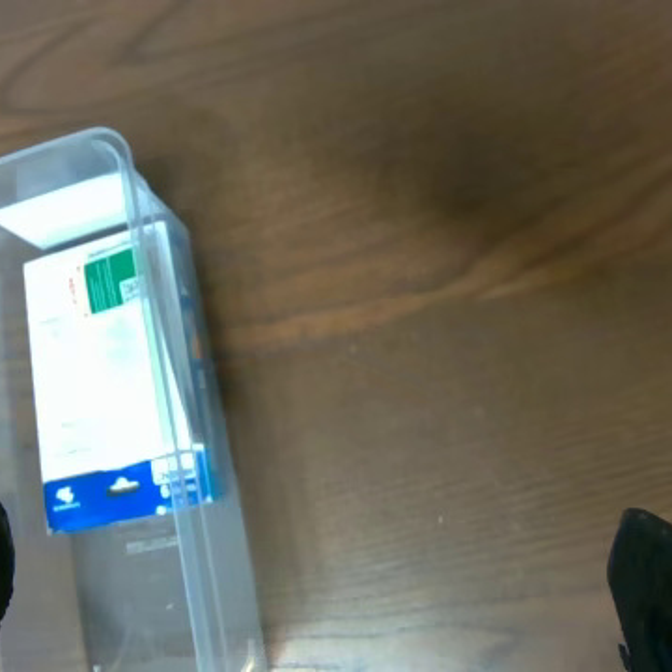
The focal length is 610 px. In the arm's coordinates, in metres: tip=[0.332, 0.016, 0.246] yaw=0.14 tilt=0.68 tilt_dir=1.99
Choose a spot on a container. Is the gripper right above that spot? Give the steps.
Container: pixel (135, 600)
Spot straight below the gripper: (413, 492)
Gap right in the image ~ -0.167 m
Gap up in the image ~ -0.064 m
Image right, in the arm's axes = (cos(yaw), sin(yaw)) = (cos(0.14), sin(0.14)) = (0.990, 0.140)
Image up, in the arm's axes = (-sin(yaw), cos(yaw)) = (-0.140, 0.990)
Move = gap right * image right + gap up * image up = -0.167 * (0.990, 0.140) + (-0.064) * (-0.140, 0.990) = (-0.156, -0.087) m
New position = tip + move = (0.332, 0.016) + (-0.156, -0.087) = (0.176, -0.071) m
Length of the move = sqrt((-0.156)**2 + (-0.087)**2) = 0.179 m
Lined up (within 0.02 m)? 0.179 >= 0.02, so no
